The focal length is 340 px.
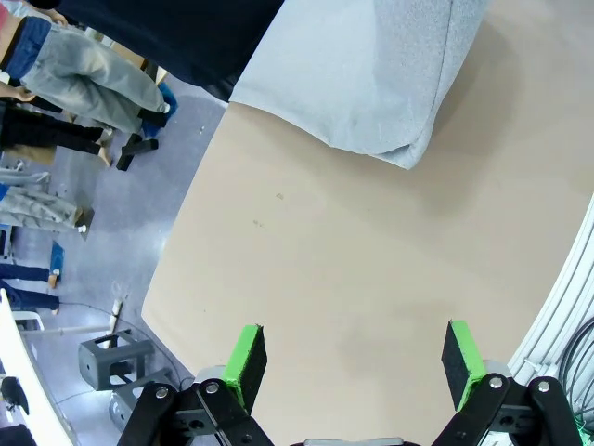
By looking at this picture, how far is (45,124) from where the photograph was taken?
1798 millimetres

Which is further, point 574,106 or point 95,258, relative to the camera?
point 95,258

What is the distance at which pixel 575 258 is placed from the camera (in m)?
0.41

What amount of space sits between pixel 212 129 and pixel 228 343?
4.886 feet

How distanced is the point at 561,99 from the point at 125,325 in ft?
7.98

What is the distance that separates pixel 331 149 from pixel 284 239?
15.0 centimetres

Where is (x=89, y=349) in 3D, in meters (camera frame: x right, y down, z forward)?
(-1.188, 0.708, 1.586)

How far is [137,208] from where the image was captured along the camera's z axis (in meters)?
2.03

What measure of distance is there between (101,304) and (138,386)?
89.7 centimetres

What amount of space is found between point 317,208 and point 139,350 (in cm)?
180.8

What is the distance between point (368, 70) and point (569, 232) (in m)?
0.36

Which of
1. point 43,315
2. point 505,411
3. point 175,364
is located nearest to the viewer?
point 505,411

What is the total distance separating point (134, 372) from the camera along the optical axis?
1874 millimetres

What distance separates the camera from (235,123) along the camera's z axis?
1.839 feet

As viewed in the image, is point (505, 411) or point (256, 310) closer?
point (505, 411)

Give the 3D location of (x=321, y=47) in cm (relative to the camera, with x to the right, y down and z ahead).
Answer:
(4.2, -29.1, 49.4)

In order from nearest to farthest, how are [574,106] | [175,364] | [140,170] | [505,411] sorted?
1. [505,411]
2. [574,106]
3. [175,364]
4. [140,170]

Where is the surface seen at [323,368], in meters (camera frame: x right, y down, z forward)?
(0.039, 0.204, 0.454)

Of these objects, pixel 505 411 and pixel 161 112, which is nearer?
pixel 505 411

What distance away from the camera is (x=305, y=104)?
0.50m

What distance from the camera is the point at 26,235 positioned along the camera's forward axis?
3.18m

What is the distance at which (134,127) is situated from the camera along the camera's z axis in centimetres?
201.0

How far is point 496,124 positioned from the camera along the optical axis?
36.8 cm
